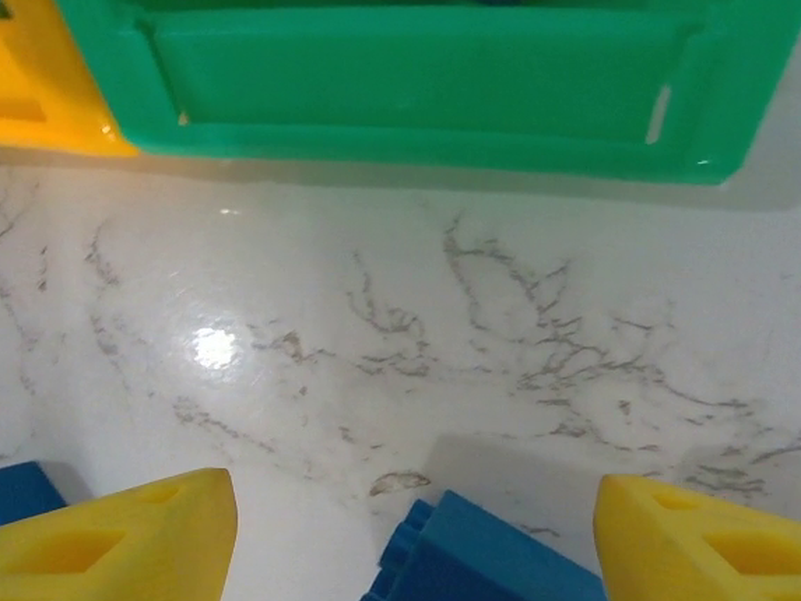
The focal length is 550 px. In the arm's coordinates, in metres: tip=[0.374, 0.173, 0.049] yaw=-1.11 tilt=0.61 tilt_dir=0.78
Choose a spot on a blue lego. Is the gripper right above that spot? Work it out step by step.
Blue lego: at (455, 562)
Where the gripper would land: (448, 466)
Gap right in the picture ≈ 0.006 m
Gap up in the picture ≈ -0.011 m
Picture right, in the arm's axes = (cos(yaw), sin(yaw)) = (cos(-1.11), sin(-1.11)) = (0.445, -0.896)
Picture up, in the arm's axes = (-sin(yaw), cos(yaw)) = (0.896, 0.445)
Move = gap right · picture right + gap up · picture up = 0.006 · (0.445, -0.896) + (-0.011) · (0.896, 0.445) = (-0.007, -0.010) m
Target = tip + move = (0.374, 0.173) + (-0.007, -0.010) = (0.367, 0.163) m
Distance to move = √((-0.007)² + (-0.010)²) = 0.012 m
Lined up (within 0.02 m)? 0.012 < 0.02, so yes
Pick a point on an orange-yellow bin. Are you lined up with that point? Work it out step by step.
Orange-yellow bin: at (31, 94)
Where the gripper would land: (448, 466)
Gap right in the picture ≈ -0.078 m
Gap up in the picture ≈ 0.077 m
Picture right, in the arm's axes = (cos(yaw), sin(yaw)) = (cos(-1.11), sin(-1.11)) = (0.445, -0.896)
Picture up, in the arm's axes = (-sin(yaw), cos(yaw)) = (0.896, 0.445)
Move = gap right · picture right + gap up · picture up = -0.078 · (0.445, -0.896) + 0.077 · (0.896, 0.445) = (0.034, 0.104) m
Target = tip + move = (0.374, 0.173) + (0.034, 0.104) = (0.408, 0.277) m
Distance to move = √(0.034² + 0.104²) = 0.109 m
Lined up (within 0.02 m)? 0.109 ≥ 0.02, so no
